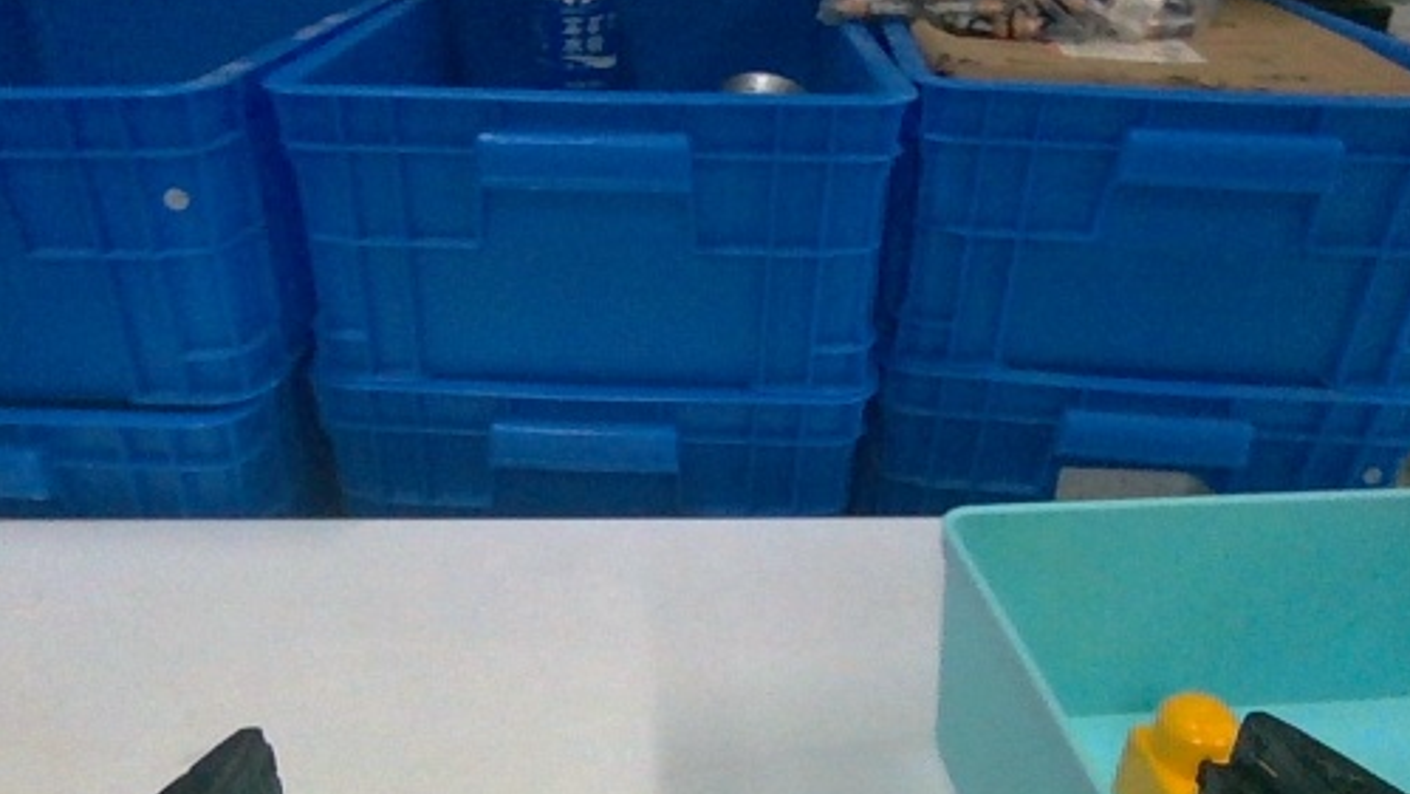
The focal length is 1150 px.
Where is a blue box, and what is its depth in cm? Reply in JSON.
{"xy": [659, 233], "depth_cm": 57.7}
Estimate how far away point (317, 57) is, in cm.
61.2
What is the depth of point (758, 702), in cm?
48.0
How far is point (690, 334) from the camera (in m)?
0.61
